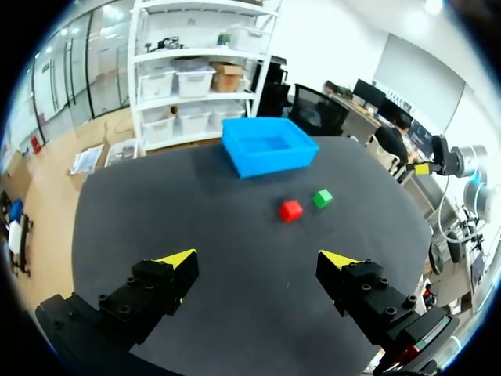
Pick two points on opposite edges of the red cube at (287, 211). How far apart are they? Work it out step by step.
Actual size ≈ 5.0 cm
Edge pixels: (278, 214), (301, 207)
Apparent size = √((301 - 278)² + (214 - 207)²) = 24 px
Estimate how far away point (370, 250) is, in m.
0.318
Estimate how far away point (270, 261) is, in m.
0.266
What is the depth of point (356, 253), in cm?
30.6
